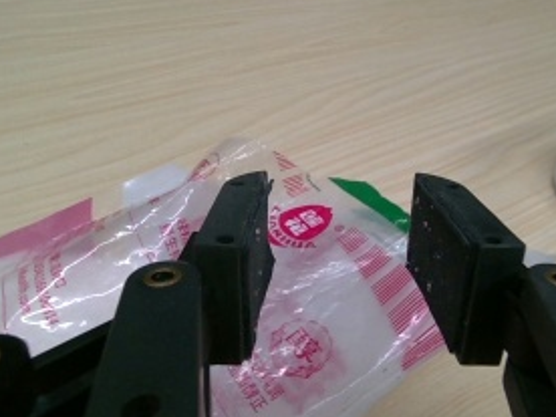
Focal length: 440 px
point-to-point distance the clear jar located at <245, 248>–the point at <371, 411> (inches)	Can't see any clear jar.
depth order the bag located at <319, 270> vs the point at <548, 89> - farther	point at <548, 89>
